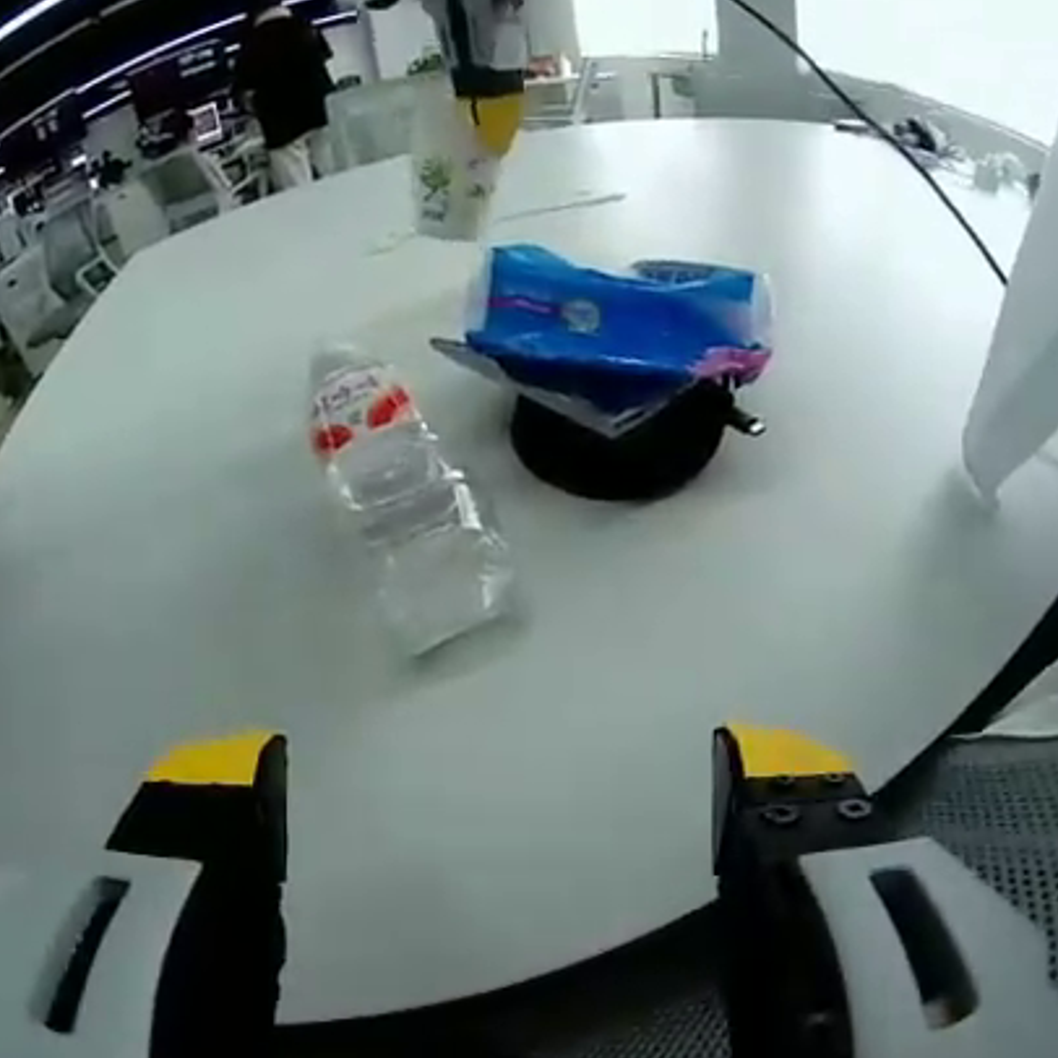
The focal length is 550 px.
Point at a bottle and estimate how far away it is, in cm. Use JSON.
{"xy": [410, 501], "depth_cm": 19.6}
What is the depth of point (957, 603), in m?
0.171
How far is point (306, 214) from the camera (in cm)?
71.0
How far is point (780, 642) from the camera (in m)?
0.180
